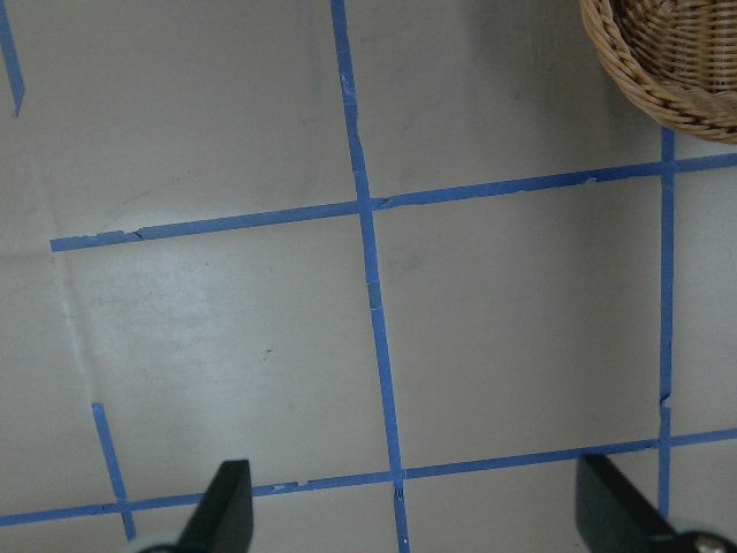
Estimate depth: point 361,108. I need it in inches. 15.5 inches
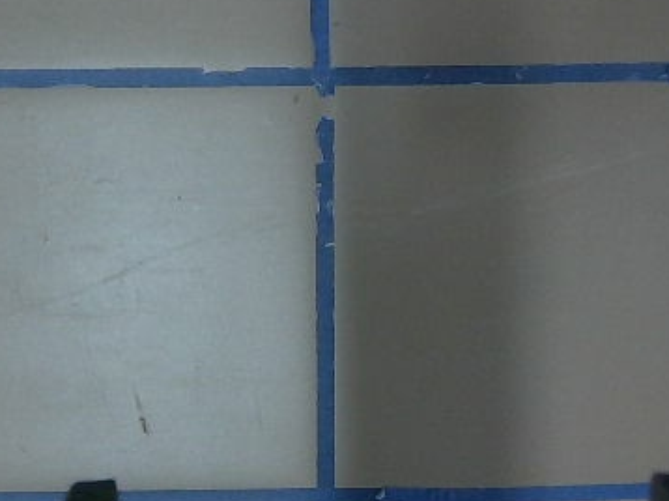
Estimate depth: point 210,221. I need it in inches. 18.6 inches
